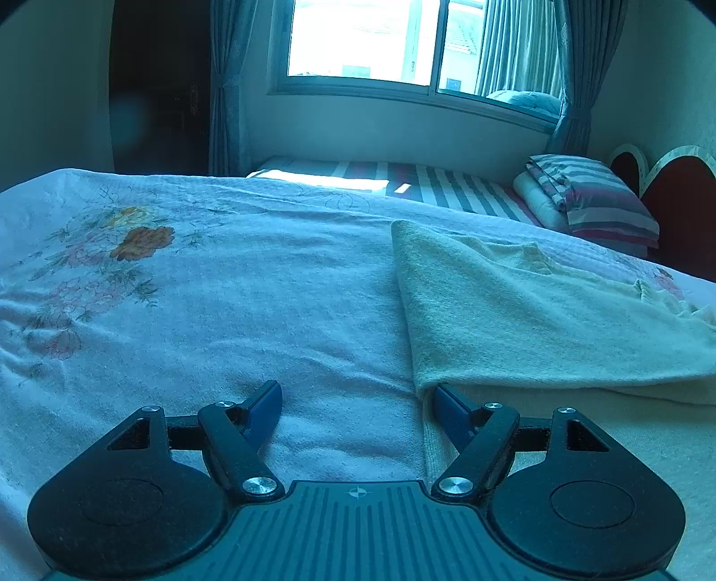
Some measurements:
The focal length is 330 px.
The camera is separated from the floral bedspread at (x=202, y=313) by 7.3 inches.
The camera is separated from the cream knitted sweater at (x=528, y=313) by 7.4 inches.
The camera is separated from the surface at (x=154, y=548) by 1.4 inches.
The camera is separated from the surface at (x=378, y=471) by 4.9 inches.
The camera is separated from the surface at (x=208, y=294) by 7.8 inches.
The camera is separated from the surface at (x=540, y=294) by 8.7 inches.
